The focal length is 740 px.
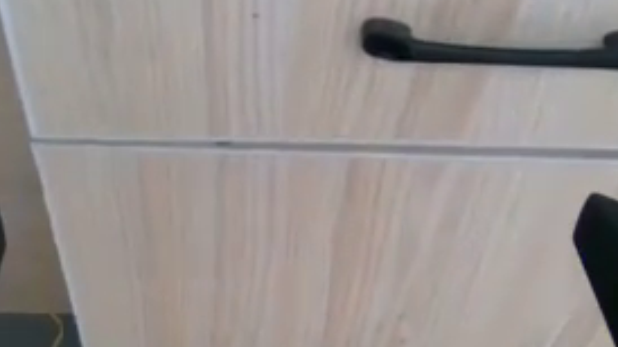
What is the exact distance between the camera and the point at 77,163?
0.398 meters

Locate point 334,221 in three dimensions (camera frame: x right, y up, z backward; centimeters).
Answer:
(1.5, -3.0, -45.1)

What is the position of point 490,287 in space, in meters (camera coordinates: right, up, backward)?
(0.123, -0.079, -0.514)

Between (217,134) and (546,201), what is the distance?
0.660 ft

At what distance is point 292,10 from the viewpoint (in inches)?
13.38

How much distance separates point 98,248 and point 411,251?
199 mm

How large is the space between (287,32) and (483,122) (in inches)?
4.70

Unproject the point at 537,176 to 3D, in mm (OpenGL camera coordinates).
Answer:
(129, -3, -436)

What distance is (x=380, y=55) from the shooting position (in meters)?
0.350

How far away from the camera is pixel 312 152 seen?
15.96 inches

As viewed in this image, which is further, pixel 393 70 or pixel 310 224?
pixel 310 224

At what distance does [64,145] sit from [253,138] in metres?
0.101

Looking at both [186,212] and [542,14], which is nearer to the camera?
[542,14]

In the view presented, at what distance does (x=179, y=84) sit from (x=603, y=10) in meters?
0.198

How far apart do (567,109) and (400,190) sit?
0.097 m

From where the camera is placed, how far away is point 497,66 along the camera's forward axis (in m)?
0.372

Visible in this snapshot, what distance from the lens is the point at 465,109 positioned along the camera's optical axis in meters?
0.392

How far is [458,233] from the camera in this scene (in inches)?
18.37

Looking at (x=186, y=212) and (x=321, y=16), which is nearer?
(x=321, y=16)

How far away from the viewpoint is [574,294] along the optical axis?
1.727 ft

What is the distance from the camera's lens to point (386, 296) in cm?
51.2
